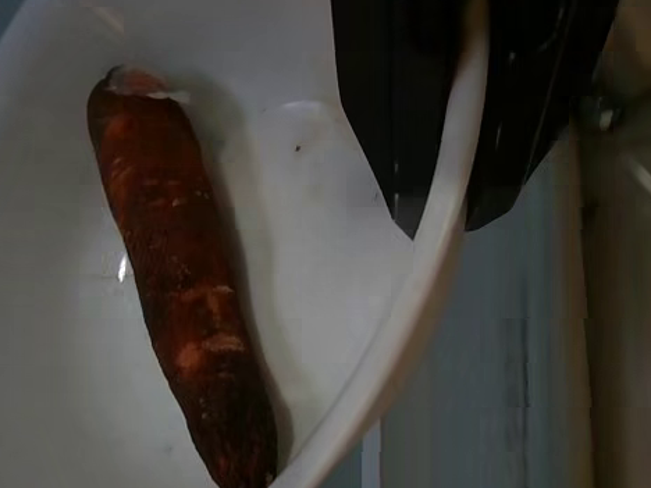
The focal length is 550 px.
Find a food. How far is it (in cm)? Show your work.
Position in the image: (181, 298)
Endpoints: (141, 302), (234, 273)
Span in the image = sqrt((234 - 141)^2 + (302 - 273)^2) = 97 px
True span ≈ 2.2 cm
Distance from the camera = focal length * true span / span in the image = 550 * 2.2 / 97 = 12.5 cm
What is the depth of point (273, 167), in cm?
14.2
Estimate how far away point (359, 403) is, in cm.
7.4
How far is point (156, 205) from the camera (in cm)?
13.0
